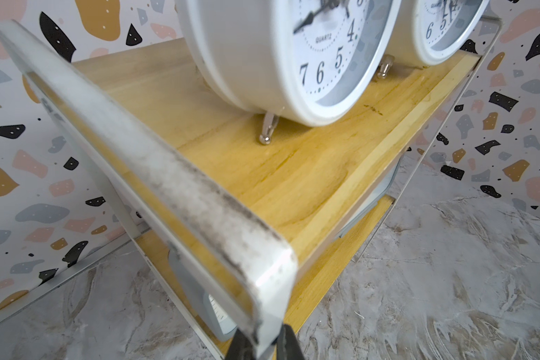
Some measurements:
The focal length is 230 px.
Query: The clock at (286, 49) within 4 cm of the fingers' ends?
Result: no
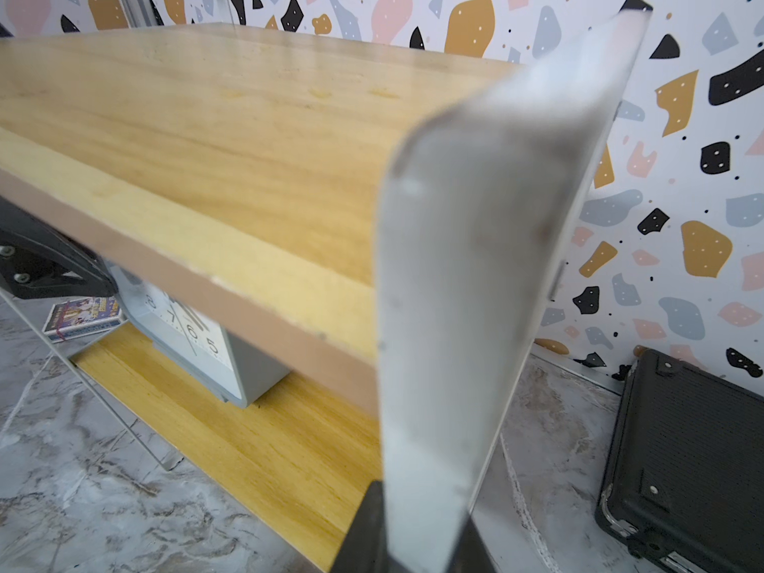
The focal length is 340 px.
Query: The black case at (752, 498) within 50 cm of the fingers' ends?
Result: yes
